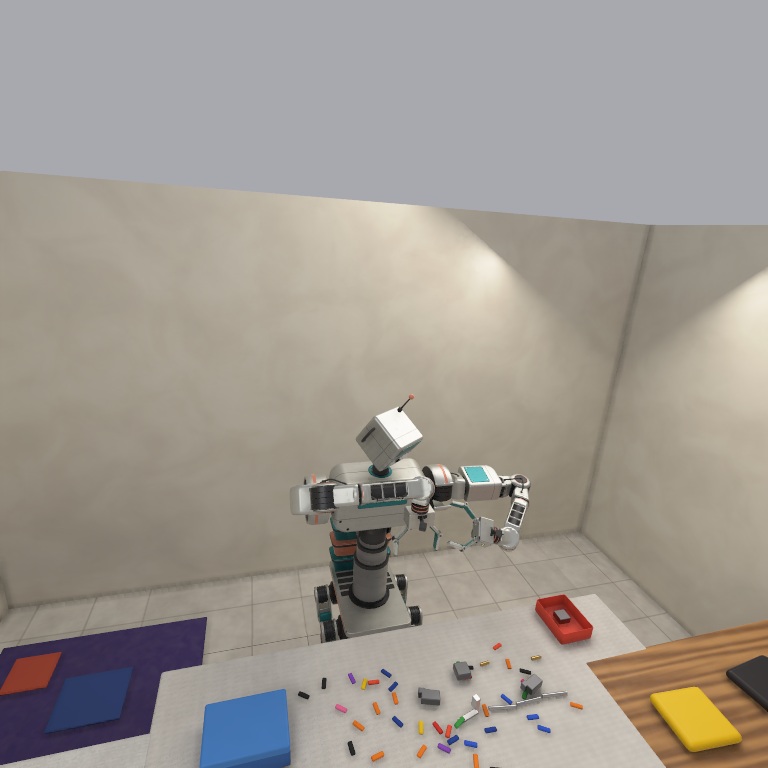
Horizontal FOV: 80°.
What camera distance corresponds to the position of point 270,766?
128.8 cm

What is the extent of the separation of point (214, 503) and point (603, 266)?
287.9 cm

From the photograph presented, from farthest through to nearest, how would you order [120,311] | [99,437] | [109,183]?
[99,437] > [120,311] > [109,183]

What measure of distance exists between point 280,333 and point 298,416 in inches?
20.32

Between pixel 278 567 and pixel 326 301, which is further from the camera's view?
pixel 278 567

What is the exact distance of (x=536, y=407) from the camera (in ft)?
10.504

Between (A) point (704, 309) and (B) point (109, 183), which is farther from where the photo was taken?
(A) point (704, 309)

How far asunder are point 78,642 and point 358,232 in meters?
2.669

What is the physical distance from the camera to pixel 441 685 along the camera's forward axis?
5.144ft

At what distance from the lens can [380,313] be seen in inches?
105.65

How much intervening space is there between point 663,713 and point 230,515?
2309mm

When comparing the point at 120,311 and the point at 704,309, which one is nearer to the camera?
the point at 120,311

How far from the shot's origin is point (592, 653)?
1729 millimetres

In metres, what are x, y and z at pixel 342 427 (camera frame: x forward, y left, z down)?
(2.852, 0.258, 0.270)

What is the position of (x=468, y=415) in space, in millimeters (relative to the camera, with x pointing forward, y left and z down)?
(3072, -566, 211)

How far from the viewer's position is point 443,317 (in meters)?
2.798

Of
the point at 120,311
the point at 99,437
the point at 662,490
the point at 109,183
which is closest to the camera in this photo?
the point at 109,183

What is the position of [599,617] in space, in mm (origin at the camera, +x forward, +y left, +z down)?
(1899, -892, 966)

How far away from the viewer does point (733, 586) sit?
2.519m

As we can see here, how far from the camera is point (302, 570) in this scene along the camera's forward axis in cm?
309.7

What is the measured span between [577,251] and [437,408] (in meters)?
1.329

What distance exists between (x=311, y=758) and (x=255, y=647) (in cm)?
133.2

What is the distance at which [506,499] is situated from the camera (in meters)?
3.396
